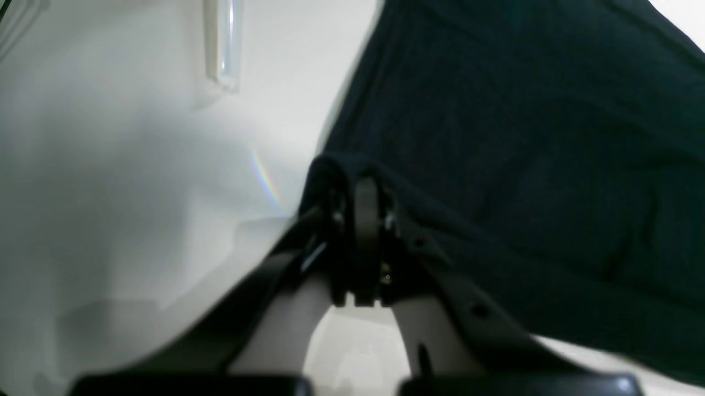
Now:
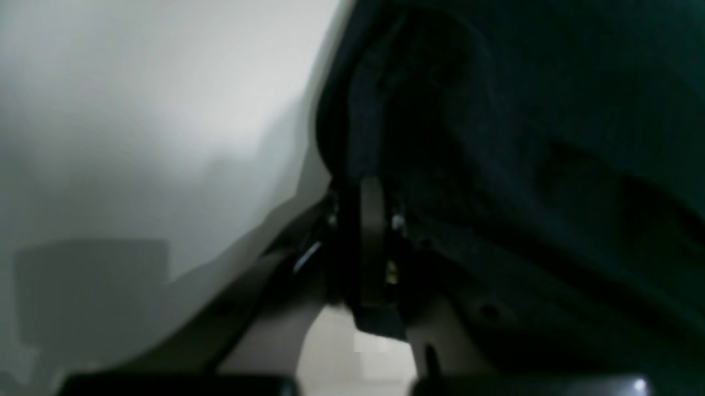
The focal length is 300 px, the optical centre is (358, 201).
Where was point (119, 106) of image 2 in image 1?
[179, 194]
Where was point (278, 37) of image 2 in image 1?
[271, 153]
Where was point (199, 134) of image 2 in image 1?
[223, 209]
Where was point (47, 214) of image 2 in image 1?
[134, 256]
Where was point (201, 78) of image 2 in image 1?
[226, 178]
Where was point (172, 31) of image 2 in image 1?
[211, 152]
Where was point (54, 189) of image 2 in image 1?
[139, 242]
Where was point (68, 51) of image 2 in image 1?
[154, 165]
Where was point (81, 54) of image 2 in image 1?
[161, 166]
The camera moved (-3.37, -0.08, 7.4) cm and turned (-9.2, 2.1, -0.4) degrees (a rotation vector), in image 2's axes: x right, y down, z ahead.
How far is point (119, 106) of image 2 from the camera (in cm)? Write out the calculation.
Same point in image 1: (179, 194)
Lens distortion: small
With the camera's turn undone = (179, 194) rotated by (9.2, -2.1, 0.4) degrees = (161, 143)
Parallax in x = 161 - 119 = 42 px
Pixels from centre = 161 - 358 = -197 px
Depth = (focal length × move right - pixels from centre × move ahead) / parallax = (300 × (-3.37) - (-197) × 7.4) / 42 = (-1011 - (-1457.8)) / 42 = 446.8 / 42 = 10.6 cm
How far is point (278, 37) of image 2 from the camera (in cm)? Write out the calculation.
Same point in image 1: (271, 153)
Lens distortion: small
With the camera's turn undone = (271, 153) rotated by (9.2, -2.1, 0.4) degrees = (256, 100)
Parallax in y = 100 - 37 = 63 px
Pixels from centre = 100 - 201 = -101 px
Depth = (focal length × move down - pixels from centre × move ahead) / parallax = (300 × (-0.08) - (-101) × 7.4) / 63 = (-24 - (-747.4)) / 63 = 723.4 / 63 = 11.5 cm
